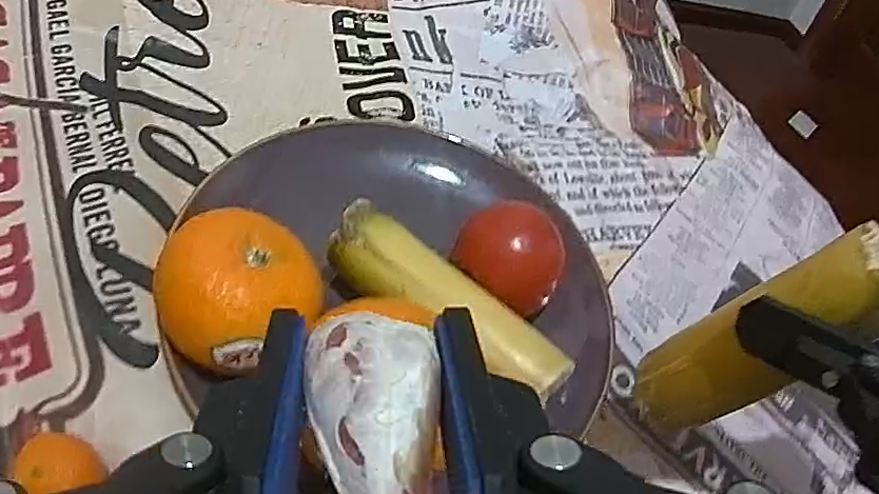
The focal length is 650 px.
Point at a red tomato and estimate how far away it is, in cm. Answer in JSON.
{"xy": [508, 255], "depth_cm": 25.8}
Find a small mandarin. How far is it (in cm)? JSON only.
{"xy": [58, 460], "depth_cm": 17.8}
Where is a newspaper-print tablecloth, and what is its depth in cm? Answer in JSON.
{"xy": [585, 118], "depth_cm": 42.6}
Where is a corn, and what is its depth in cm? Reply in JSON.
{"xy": [731, 356], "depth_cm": 17.9}
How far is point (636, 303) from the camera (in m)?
0.30
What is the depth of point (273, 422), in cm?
8.7
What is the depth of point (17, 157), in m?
0.29
